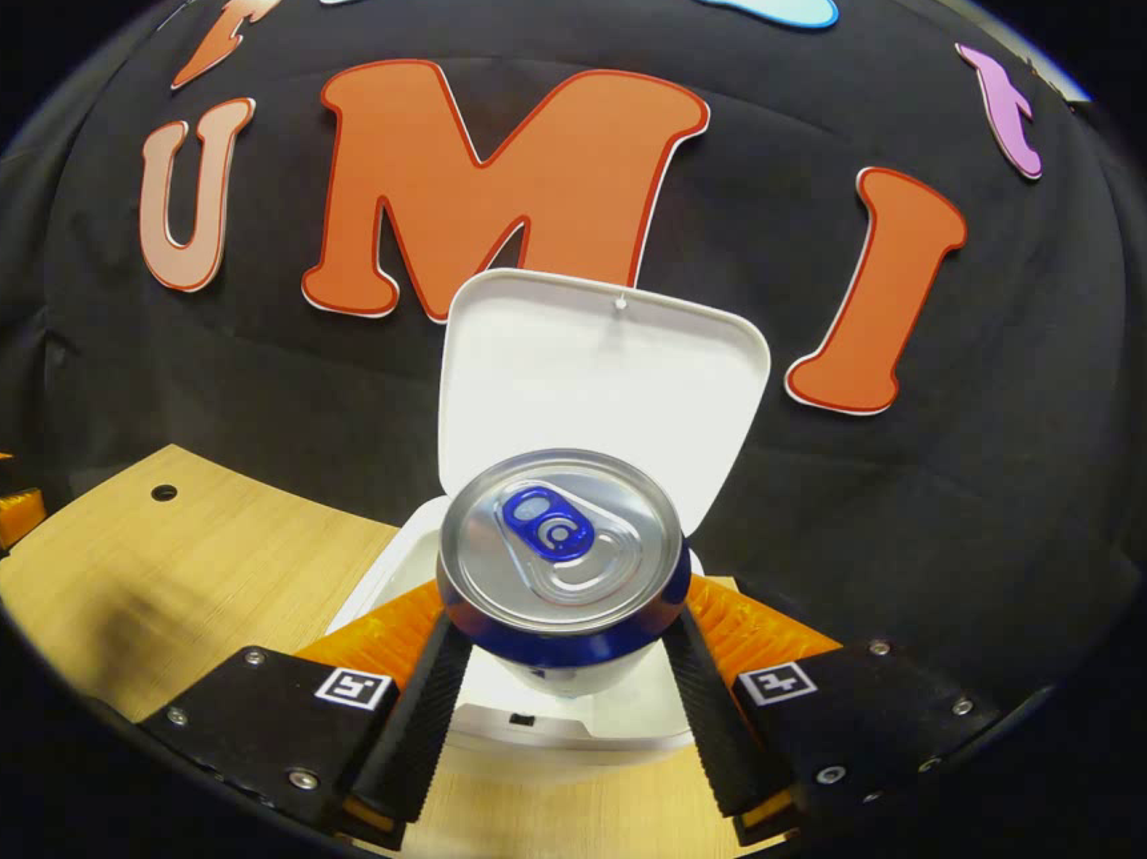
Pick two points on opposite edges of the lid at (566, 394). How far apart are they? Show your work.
Real span ≈ 19.0 cm
Opposite edges: (440, 374), (749, 424)
Span in the image = √((749 - 440)² + (424 - 374)²) = 313 px
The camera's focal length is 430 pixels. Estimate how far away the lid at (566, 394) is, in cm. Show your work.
Distance = focal length × real span / span in the image = 430 × 19.0 / 313 = 26.1 cm
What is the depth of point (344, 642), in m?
0.087
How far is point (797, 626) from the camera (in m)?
0.088
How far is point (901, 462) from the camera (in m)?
0.441
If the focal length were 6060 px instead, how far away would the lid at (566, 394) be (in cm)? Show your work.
Distance = focal length × real span / span in the image = 6060 × 19.0 / 313 = 367.9 cm
